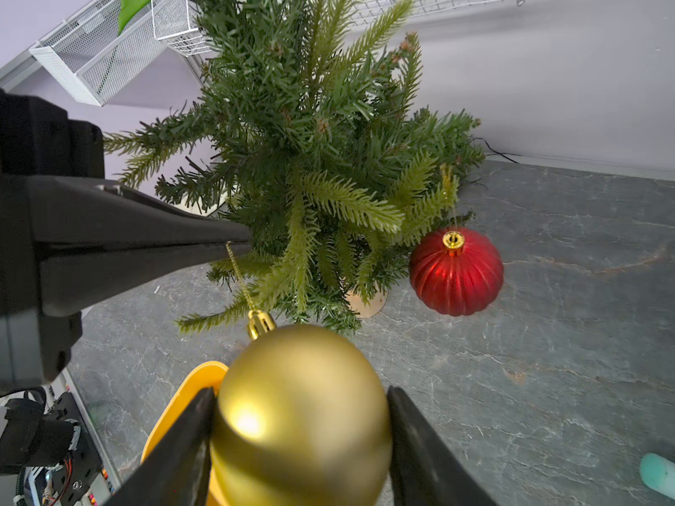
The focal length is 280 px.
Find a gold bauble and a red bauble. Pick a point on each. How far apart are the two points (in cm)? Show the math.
Gold bauble: at (301, 443), depth ≈ 7.0 cm
Red bauble: at (455, 262), depth ≈ 16.8 cm
Difference in the image plane ≈ 10.0 cm
Depth difference = 16.8 − 7.0 = 9.8 cm
Straight-line distance = √(difference in the image plane² + depth difference²) = √(10.0² + 9.8²) = 14.0 cm
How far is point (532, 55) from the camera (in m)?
0.363
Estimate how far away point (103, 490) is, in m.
0.440
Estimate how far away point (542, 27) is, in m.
0.336
